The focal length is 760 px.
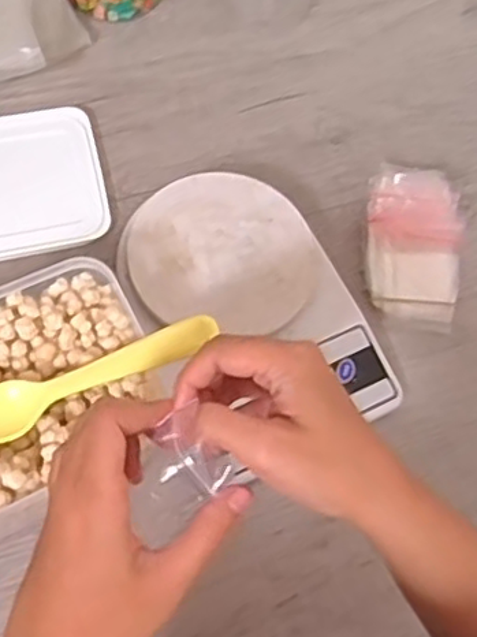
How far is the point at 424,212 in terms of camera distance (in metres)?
0.571

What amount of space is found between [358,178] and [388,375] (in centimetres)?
17.2

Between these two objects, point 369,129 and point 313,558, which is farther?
point 369,129

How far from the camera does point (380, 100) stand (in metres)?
0.664

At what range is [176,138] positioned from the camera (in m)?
0.630

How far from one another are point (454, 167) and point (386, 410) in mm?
225

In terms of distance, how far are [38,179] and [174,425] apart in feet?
1.042

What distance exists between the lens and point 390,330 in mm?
571

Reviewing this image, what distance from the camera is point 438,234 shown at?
0.577 meters

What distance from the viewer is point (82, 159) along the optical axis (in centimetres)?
59.8

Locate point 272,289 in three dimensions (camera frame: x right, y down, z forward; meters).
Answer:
(0.024, -0.021, 0.540)

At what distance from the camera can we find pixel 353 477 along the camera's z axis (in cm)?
32.5

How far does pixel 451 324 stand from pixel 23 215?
0.336 metres

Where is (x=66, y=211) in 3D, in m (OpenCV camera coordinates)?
(-0.136, -0.084, 0.587)

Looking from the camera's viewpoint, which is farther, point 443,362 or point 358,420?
point 443,362

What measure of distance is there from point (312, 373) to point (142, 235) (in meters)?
0.235

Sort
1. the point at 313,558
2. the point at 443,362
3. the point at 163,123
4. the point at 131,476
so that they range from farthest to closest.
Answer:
the point at 163,123
the point at 443,362
the point at 313,558
the point at 131,476

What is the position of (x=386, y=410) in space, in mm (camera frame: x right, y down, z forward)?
(102, 63, 551)

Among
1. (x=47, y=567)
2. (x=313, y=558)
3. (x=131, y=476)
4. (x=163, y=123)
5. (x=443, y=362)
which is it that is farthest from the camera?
(x=163, y=123)

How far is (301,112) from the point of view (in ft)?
2.124

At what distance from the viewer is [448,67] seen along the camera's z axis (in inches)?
26.74

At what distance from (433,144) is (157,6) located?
0.934ft

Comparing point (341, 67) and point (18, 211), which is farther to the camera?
point (341, 67)
